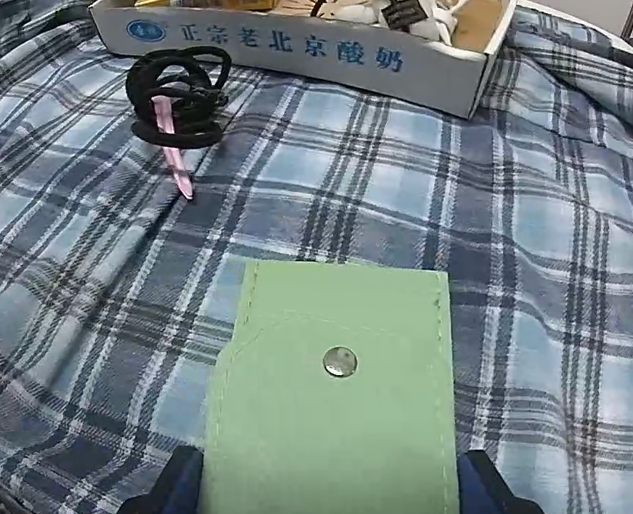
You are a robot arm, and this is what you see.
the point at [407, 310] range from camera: 5.4 inches
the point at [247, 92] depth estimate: 8.6 inches
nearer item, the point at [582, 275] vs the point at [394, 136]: The point at [582, 275]
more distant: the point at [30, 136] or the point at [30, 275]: The point at [30, 136]
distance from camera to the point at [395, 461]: 4.2 inches
